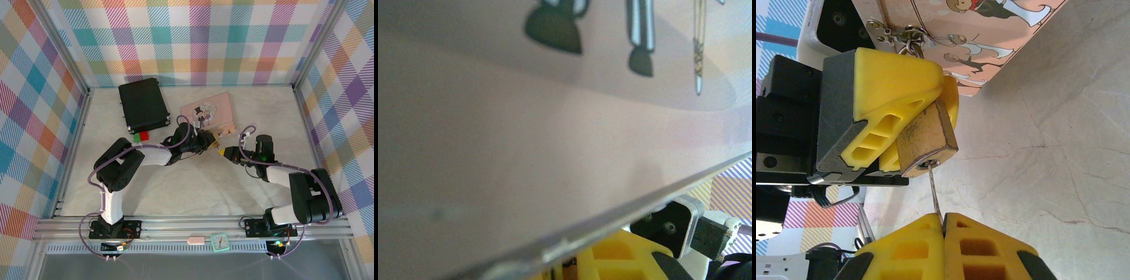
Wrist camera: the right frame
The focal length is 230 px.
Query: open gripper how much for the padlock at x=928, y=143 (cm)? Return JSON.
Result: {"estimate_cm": 2.8}
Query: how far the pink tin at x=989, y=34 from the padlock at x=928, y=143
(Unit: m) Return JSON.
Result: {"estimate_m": 0.062}
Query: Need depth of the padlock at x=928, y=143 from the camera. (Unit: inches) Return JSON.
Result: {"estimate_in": 3.7}
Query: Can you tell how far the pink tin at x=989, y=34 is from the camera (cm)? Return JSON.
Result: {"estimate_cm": 11.1}
